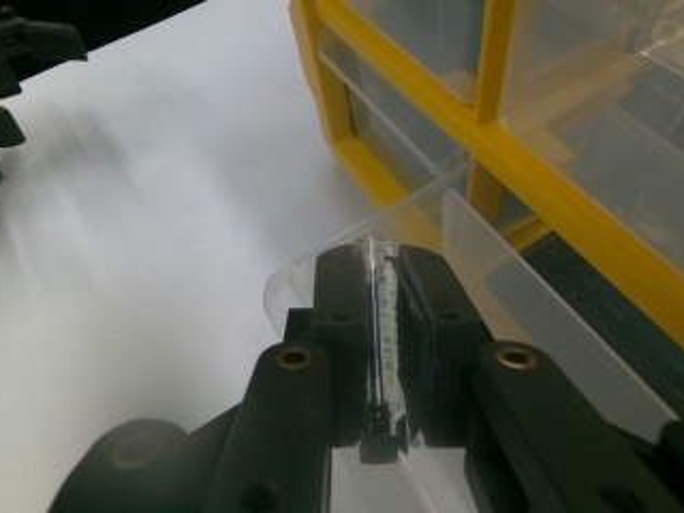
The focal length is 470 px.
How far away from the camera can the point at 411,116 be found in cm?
19.1

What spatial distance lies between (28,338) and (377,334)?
0.283 m

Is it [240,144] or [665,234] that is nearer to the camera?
[665,234]

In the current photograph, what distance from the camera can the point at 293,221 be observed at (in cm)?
30.3

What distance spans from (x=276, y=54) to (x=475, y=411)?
40.1cm

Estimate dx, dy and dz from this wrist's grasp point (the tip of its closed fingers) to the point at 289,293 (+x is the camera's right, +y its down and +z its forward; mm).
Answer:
(-24, 6, 40)

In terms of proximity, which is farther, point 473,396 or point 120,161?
point 120,161

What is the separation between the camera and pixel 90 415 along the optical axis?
251 mm

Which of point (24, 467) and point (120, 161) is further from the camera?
point (120, 161)

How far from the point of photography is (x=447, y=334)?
0.240ft

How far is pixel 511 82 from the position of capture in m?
0.140

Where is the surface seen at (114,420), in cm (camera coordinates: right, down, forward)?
(-12.3, 8.8, 24.7)

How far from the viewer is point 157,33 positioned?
18.06 inches

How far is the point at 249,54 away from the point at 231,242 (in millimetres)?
207

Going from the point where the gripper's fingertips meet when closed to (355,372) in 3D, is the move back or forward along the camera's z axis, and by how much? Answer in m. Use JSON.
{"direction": "back", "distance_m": 0.034}

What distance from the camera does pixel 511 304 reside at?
0.164 m

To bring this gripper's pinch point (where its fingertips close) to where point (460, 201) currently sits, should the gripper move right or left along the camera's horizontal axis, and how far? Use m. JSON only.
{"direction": "right", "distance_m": 0.035}

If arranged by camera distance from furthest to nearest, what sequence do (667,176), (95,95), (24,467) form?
(95,95)
(24,467)
(667,176)

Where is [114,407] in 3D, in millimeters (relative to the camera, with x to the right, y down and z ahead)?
(-125, 83, 251)

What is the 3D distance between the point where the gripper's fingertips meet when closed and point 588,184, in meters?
0.071

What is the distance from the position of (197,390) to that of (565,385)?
0.223 metres

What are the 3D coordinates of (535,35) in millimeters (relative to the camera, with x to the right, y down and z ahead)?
(53, -61, 127)

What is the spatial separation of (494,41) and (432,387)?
10.5 centimetres

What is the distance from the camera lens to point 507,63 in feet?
0.453

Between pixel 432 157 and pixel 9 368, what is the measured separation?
0.901 ft

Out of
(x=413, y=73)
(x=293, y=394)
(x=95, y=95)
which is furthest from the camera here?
(x=95, y=95)

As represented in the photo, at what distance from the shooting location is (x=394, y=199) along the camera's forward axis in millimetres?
267
